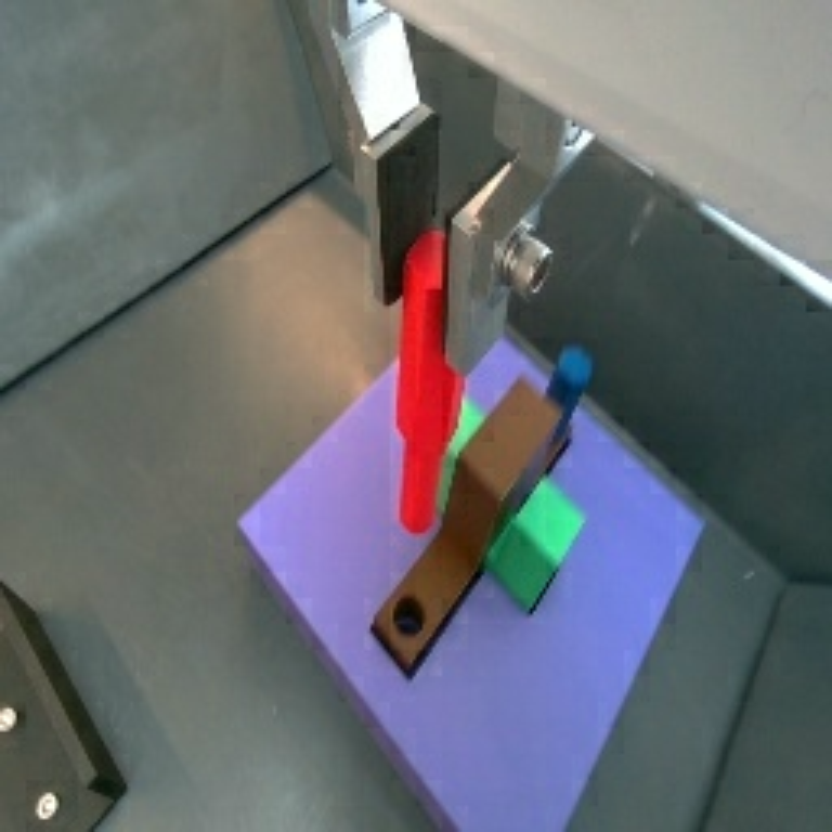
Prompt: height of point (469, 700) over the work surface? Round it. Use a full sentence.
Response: Point (469, 700) is 5 cm above the work surface.

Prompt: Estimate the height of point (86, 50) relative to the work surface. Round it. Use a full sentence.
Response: Measured up from the work surface, point (86, 50) is at 11 cm.

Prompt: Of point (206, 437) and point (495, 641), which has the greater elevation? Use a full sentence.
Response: Of point (206, 437) and point (495, 641), point (495, 641) is higher.

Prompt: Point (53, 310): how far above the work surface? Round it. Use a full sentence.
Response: Point (53, 310) is 2 cm above the work surface.

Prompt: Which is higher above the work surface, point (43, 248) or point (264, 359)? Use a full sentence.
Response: Of point (43, 248) and point (264, 359), point (43, 248) is higher.

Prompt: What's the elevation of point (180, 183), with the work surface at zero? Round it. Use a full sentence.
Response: Relative to the work surface, the height of point (180, 183) is 4 cm.

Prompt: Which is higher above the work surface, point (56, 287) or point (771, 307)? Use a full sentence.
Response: Of point (56, 287) and point (771, 307), point (771, 307) is higher.

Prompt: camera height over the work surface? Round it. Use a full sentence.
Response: The lens's height over the work surface is 36 cm.

